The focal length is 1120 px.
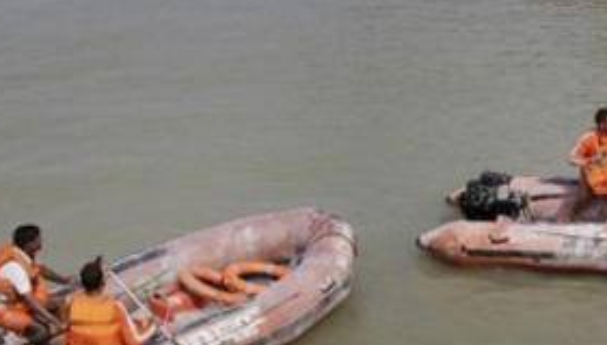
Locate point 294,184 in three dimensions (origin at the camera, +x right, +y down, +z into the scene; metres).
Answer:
(-0.09, 0.15, 13.97)

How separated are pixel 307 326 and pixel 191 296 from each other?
46.8 inches

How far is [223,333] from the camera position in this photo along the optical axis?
31.6 feet

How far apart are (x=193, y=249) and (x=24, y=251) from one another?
2.02 metres

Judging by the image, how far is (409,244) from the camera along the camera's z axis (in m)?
11.9

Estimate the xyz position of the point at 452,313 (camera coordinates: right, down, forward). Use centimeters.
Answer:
(140, 133, 1047)

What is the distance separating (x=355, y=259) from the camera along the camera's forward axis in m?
11.4

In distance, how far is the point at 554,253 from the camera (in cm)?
1071

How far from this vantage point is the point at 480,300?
10.6 m

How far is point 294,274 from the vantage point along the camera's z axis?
34.0ft

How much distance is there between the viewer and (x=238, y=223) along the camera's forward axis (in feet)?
37.4

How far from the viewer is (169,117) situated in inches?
661

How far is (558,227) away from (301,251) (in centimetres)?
255

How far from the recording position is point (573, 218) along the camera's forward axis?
11.3 meters

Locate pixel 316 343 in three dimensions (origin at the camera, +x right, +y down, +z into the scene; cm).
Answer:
(12, 154, 1013)
